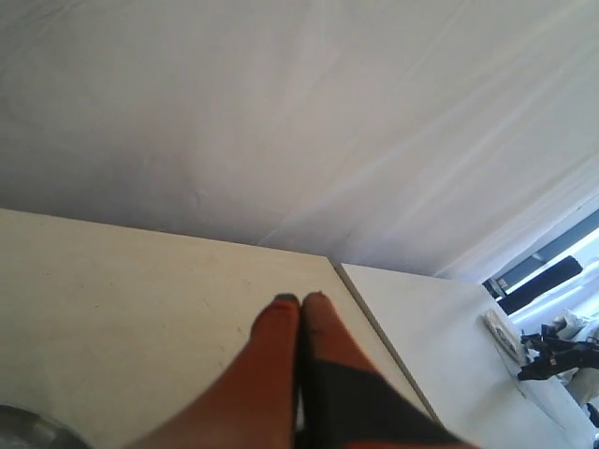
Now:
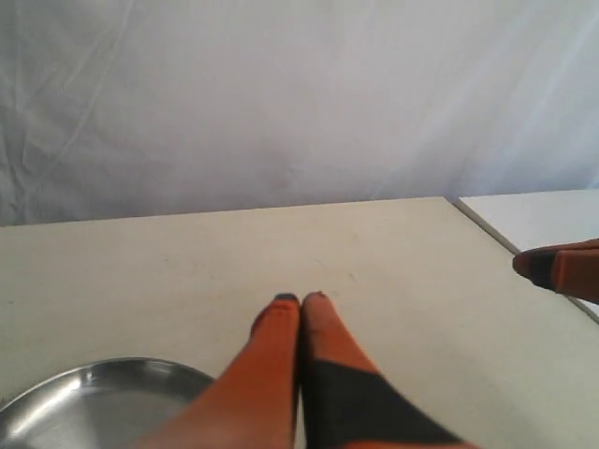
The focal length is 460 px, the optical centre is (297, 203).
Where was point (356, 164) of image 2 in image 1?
[260, 207]
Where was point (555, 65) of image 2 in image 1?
[445, 171]
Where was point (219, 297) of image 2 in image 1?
[99, 334]
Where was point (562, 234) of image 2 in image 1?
[413, 318]
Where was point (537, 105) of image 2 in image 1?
[421, 198]
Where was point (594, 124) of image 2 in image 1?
[455, 226]
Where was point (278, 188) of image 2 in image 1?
[178, 211]
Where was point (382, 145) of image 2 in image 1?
[290, 196]
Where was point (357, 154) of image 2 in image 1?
[265, 199]
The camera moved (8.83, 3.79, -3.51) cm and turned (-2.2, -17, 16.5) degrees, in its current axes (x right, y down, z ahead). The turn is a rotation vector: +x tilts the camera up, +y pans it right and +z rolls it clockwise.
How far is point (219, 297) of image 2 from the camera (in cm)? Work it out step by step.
In image 1: (99, 334)
Lens distortion: small
Without the rotation = (99, 334) rotated by (2.2, 17, -16.5) degrees = (284, 336)
Parallax in x = 284 - 219 = 65 px
Pixels from centre = 284 - 297 = -13 px
Depth = (focal length × move right - pixels from centre × move ahead) / parallax = (460 × 8.83 - (-13) × (-3.51)) / 65 = (4061.8 - 45.63) / 65 = 4016.17 / 65 = 61.8 cm
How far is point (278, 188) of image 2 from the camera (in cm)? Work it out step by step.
In image 1: (178, 211)
Lens distortion: small
Without the rotation = (178, 211) rotated by (2.2, 17, -16.5) degrees = (320, 207)
Parallax in x = 320 - 278 = 42 px
Pixels from centre = 320 - 297 = 23 px
Depth = (focal length × move right - pixels from centre × move ahead) / parallax = (460 × 8.83 - 23 × (-3.51)) / 42 = (4061.8 - (-80.73)) / 42 = 4142.53 / 42 = 98.6 cm
